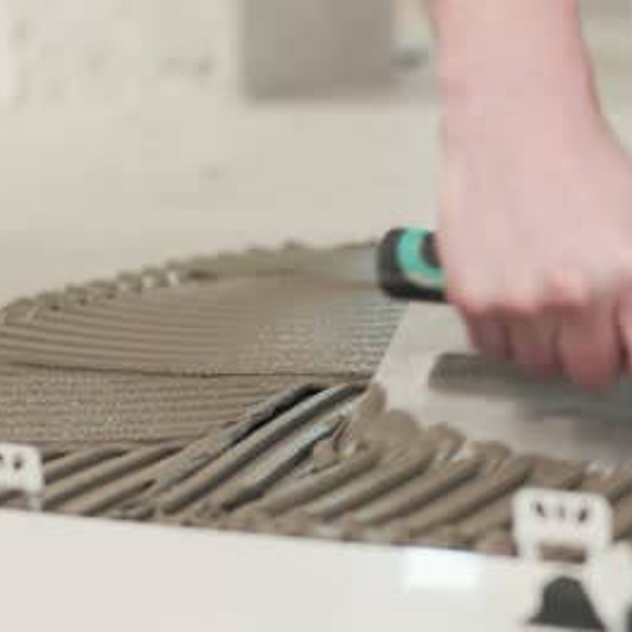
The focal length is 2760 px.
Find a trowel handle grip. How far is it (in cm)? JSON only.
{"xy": [410, 266], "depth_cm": 133.1}
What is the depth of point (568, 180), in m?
1.264
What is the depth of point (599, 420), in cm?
132.8
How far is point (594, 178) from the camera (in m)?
1.262
